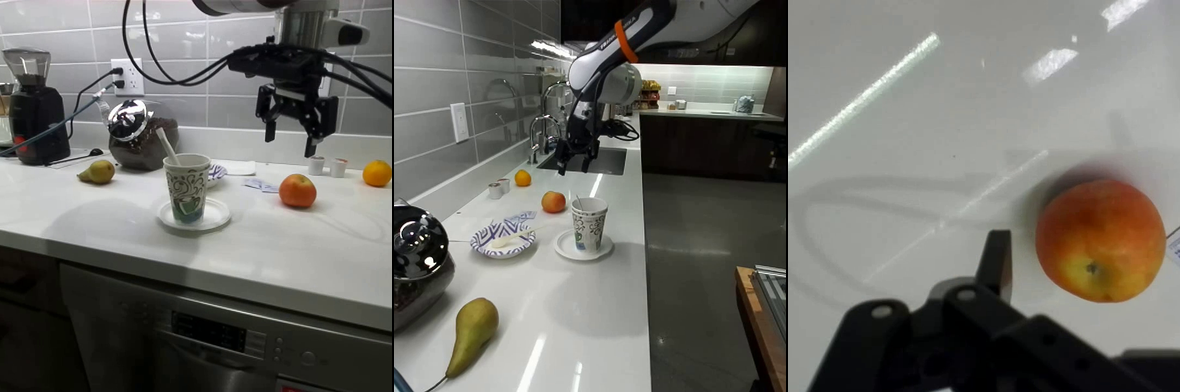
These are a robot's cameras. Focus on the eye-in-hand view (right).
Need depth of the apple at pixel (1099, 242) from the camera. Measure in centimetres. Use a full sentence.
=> The estimated depth of the apple at pixel (1099, 242) from the camera is 25.8 centimetres.
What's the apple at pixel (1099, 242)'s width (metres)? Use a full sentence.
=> The apple at pixel (1099, 242) is approximately 0.075 metres in width.
